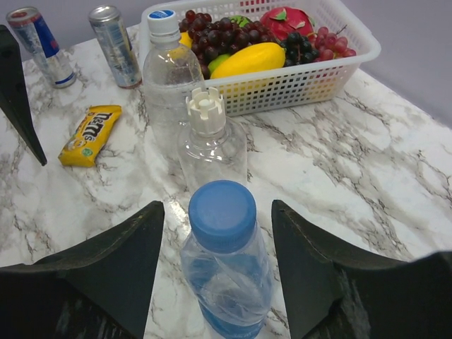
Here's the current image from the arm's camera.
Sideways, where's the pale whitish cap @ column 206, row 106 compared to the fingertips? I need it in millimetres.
10 left

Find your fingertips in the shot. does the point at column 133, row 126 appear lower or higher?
higher

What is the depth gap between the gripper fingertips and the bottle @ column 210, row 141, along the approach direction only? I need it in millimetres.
97

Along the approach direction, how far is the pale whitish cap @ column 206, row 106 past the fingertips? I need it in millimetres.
103

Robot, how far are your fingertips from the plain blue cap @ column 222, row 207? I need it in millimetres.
19

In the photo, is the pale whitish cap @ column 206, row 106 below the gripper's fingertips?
no

